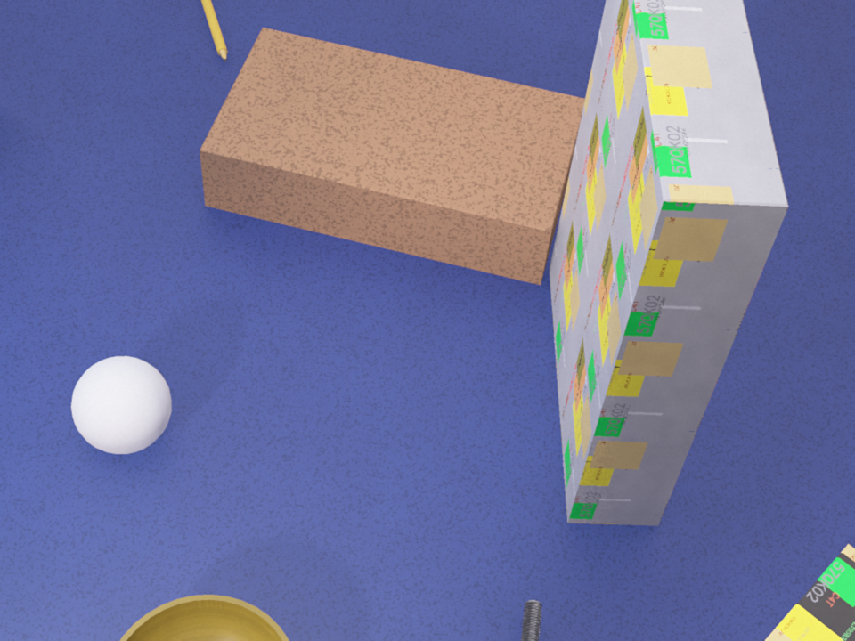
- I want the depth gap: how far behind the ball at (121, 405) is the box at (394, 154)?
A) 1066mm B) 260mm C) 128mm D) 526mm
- C
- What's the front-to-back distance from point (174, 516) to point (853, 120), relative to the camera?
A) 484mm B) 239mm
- B
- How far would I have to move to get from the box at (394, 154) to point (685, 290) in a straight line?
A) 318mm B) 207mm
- A
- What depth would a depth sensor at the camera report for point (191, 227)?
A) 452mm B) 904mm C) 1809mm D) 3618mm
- B
